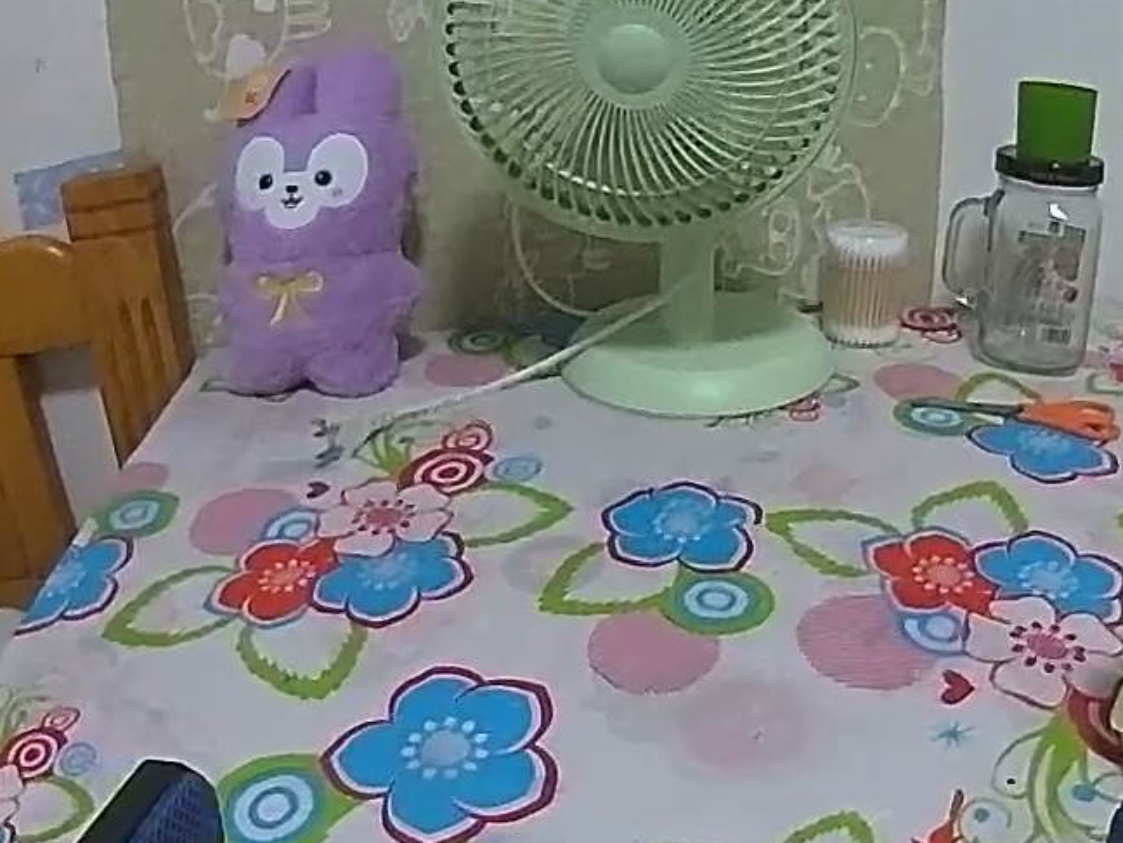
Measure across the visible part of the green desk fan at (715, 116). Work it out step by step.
Physical size ≈ 19.0 cm
Opposite edges: (491, 163), (847, 89)
Size in the image = √((847 - 491)² + (163 - 89)²) = 364 px
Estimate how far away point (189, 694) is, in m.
0.40
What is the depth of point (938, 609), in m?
0.44
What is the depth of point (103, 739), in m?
0.37
